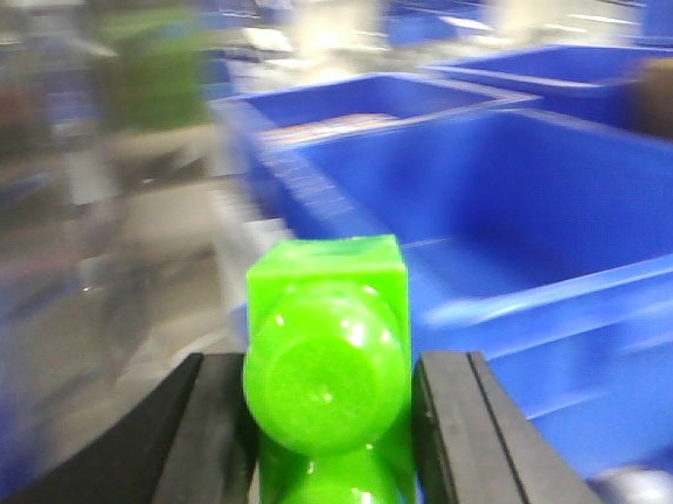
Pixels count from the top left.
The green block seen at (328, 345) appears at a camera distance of 8.9 centimetres.
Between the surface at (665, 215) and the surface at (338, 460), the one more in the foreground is the surface at (338, 460).
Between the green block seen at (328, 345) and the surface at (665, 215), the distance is 51.0 centimetres.
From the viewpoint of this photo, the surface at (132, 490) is 7.1 centimetres away.
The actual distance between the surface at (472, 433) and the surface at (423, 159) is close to 63.7 centimetres.
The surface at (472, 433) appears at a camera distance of 8.4 centimetres.
